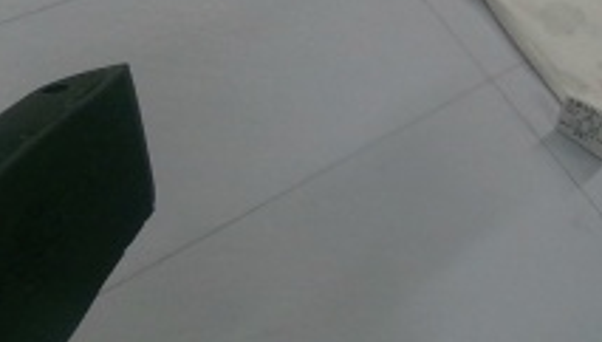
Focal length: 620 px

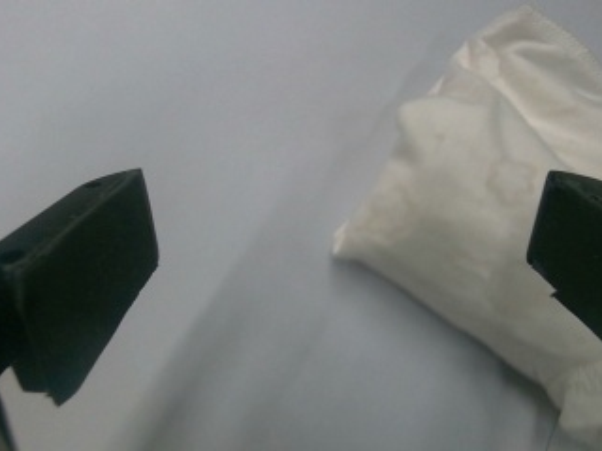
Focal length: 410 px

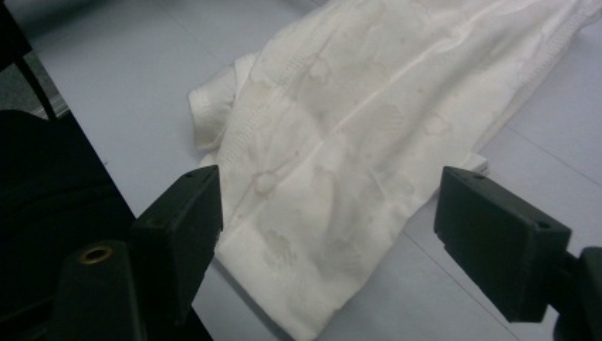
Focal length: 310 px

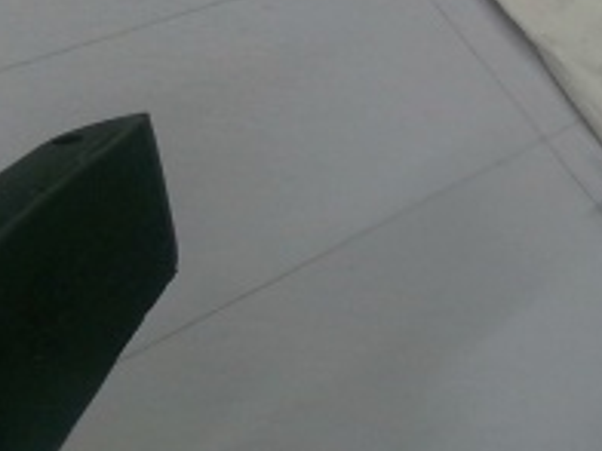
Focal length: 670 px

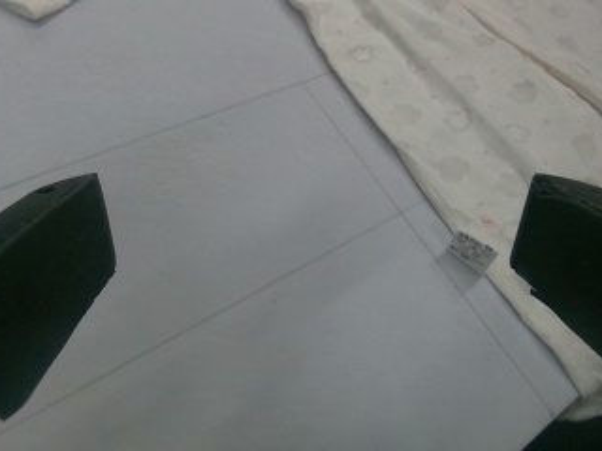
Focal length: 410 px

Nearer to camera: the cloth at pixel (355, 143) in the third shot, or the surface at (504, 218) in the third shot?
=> The surface at (504, 218) in the third shot
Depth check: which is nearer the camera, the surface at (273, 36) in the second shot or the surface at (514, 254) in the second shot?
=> The surface at (514, 254) in the second shot
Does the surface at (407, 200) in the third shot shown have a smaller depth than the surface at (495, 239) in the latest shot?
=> Yes
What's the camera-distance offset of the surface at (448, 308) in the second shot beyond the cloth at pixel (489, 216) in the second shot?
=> 3.1cm
